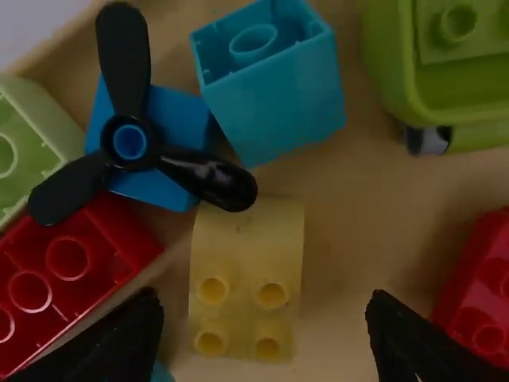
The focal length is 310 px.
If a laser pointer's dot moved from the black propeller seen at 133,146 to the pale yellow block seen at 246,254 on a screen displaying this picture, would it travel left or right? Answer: Right.
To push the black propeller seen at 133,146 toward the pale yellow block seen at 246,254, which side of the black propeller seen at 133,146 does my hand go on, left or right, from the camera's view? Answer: Left.
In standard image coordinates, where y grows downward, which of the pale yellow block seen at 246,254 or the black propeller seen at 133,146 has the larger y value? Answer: The pale yellow block.
